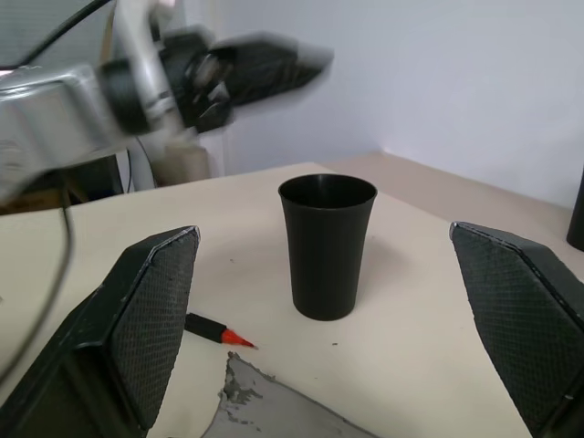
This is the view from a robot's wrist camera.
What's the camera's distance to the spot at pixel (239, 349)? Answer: Depth: 0.294 metres.
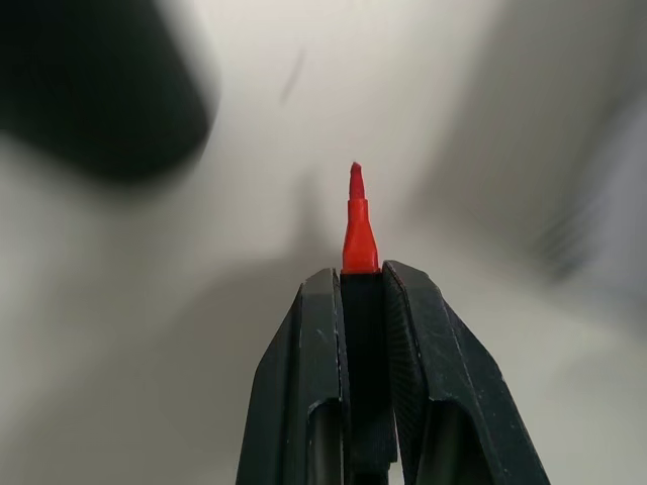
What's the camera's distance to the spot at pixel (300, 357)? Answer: Depth: 0.065 metres.
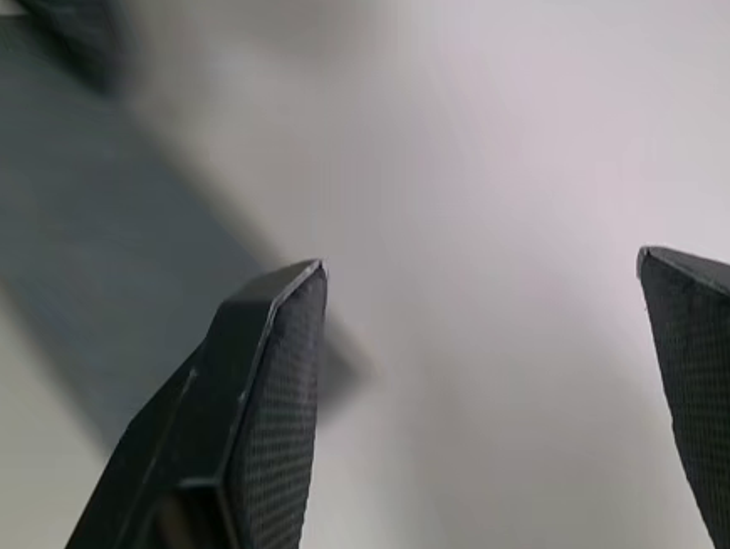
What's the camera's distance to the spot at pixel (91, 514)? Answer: Depth: 0.062 metres.
